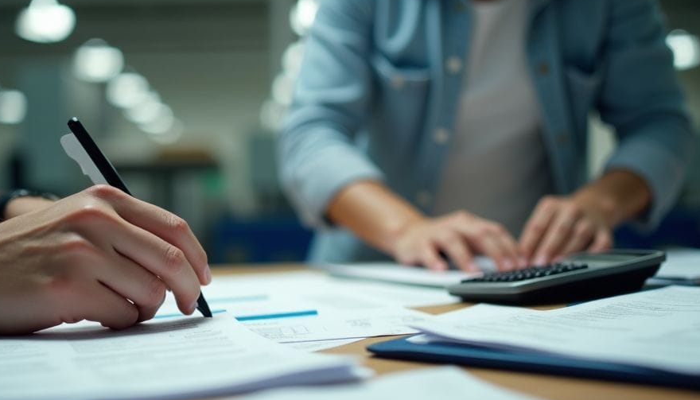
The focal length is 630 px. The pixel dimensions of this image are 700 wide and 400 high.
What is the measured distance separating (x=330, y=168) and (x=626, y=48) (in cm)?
64

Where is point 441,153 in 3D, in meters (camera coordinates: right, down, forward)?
(0.18, -0.09, 1.25)

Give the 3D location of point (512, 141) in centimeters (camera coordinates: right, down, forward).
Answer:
(33, -12, 130)

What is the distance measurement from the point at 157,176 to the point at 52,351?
4.15 m

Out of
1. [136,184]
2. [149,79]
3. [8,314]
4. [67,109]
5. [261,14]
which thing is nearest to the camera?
[8,314]

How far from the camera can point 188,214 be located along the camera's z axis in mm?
4691

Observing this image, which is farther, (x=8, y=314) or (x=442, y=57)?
(x=442, y=57)

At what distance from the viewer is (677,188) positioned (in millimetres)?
1237

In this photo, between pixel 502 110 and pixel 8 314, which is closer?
pixel 8 314

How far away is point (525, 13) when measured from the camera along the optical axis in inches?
50.4

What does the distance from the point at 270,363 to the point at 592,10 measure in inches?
44.2

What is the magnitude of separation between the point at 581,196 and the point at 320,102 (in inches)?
19.4

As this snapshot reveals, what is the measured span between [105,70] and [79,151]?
7.92 meters

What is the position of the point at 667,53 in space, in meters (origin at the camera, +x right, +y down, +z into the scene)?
(0.61, -0.28, 1.25)

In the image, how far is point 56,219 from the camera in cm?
48

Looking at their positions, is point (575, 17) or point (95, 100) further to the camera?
point (95, 100)

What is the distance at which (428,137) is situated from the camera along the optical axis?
1.26 metres

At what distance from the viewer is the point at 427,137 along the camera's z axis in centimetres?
126

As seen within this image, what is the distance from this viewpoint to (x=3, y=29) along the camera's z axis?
30.1 feet

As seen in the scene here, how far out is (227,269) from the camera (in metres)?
1.25

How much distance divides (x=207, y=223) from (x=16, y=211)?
441cm

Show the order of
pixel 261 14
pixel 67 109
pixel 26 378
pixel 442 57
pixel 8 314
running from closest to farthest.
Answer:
pixel 26 378
pixel 8 314
pixel 442 57
pixel 67 109
pixel 261 14

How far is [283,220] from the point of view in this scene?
3.76 metres
